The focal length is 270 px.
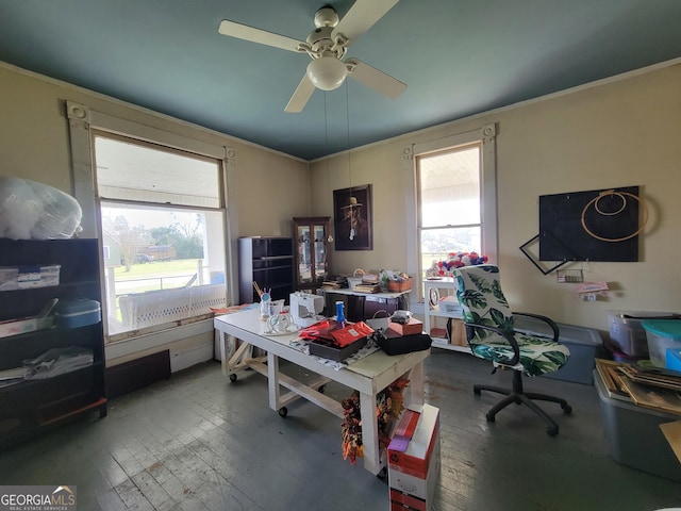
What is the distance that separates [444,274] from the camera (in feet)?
11.0

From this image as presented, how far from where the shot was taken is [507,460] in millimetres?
1701

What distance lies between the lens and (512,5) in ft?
5.48

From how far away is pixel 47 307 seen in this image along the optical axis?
2135mm

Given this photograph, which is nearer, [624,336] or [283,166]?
[624,336]

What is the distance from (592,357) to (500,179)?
1.93 metres

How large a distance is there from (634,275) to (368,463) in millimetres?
2912

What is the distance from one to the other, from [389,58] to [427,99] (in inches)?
32.7

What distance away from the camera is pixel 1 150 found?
2090 mm

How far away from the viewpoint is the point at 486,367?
295cm

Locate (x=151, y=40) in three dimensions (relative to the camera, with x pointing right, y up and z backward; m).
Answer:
(-1.30, 1.47, -1.88)

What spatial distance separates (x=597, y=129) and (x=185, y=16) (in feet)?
11.5

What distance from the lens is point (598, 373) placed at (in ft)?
6.36

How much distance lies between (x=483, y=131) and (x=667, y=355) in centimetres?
253

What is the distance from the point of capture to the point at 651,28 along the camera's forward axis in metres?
1.90

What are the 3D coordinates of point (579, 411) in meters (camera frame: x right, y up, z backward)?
(1.86, -1.22, -2.14)

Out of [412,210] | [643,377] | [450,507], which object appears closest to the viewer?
[450,507]

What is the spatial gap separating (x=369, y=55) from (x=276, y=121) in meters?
1.45

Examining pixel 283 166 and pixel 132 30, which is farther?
pixel 283 166

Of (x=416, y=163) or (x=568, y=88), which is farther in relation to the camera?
(x=416, y=163)

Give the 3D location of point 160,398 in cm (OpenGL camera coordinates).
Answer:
(-166, -131, -252)

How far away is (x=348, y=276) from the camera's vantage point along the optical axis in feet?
13.9

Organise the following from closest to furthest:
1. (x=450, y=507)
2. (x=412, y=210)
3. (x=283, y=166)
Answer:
(x=450, y=507)
(x=412, y=210)
(x=283, y=166)
